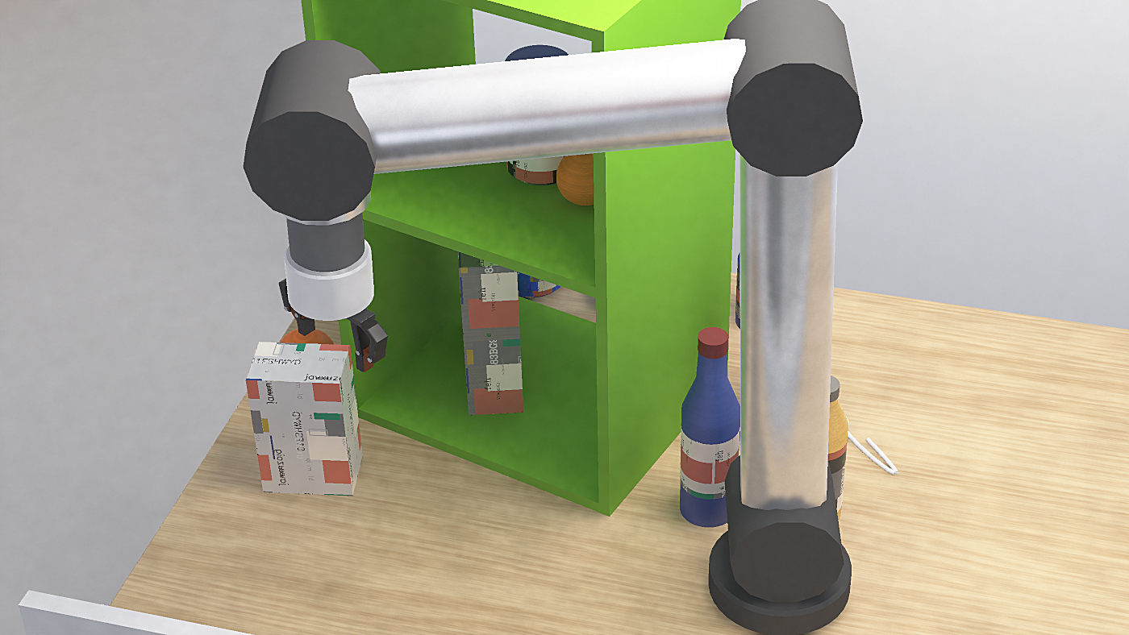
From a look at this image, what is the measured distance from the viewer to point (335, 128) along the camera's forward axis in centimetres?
157.6

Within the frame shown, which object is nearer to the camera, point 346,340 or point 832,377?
point 832,377

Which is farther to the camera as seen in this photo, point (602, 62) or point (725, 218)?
point (725, 218)

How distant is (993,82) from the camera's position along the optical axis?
253.4 centimetres

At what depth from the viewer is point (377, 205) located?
2.003m

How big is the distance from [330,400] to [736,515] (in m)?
0.442

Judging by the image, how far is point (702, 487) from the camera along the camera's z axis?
6.579ft

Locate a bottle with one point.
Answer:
(708, 433)

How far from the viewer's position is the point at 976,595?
1.950 meters

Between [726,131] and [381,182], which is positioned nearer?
[726,131]

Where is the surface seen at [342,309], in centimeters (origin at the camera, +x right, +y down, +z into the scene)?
(-19.7, -0.7, 171.7)

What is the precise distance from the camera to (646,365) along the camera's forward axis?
2016 millimetres

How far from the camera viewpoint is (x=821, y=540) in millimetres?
1845

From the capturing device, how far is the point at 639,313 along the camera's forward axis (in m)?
1.959

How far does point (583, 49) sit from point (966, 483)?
903 millimetres

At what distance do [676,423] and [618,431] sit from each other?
0.507ft

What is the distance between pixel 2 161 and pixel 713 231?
2499mm

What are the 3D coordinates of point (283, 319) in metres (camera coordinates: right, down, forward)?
(-0.533, 0.004, 3.678)
